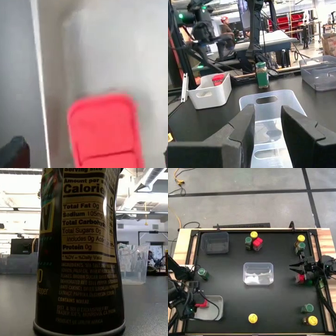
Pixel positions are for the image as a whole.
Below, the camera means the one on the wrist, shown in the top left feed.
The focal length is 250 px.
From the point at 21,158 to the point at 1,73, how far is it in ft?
0.622

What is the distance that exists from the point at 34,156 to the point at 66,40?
12.8cm

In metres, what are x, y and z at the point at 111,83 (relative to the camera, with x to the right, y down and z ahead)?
(0.027, 0.000, 0.252)

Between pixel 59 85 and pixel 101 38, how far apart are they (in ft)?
0.202

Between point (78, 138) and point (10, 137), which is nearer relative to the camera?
point (78, 138)

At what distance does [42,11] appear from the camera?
20.0 centimetres

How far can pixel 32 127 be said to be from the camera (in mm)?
264

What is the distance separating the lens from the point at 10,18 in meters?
0.255

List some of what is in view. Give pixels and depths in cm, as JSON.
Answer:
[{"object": "white bin", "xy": [55, 56], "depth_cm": 24.2}, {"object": "squarish red-topped spice jar", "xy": [105, 141], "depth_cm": 16.7}]

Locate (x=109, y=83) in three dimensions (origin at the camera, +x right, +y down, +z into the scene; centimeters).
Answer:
(2.5, 0.0, 25.2)

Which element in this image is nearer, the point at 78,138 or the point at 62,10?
the point at 78,138

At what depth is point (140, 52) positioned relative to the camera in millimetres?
251

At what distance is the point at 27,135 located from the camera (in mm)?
264

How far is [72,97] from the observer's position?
253 millimetres

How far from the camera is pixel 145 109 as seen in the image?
9.78 inches

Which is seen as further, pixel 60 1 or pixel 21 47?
pixel 21 47

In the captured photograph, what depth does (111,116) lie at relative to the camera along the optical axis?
6.53 inches

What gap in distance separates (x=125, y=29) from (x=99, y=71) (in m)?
0.047
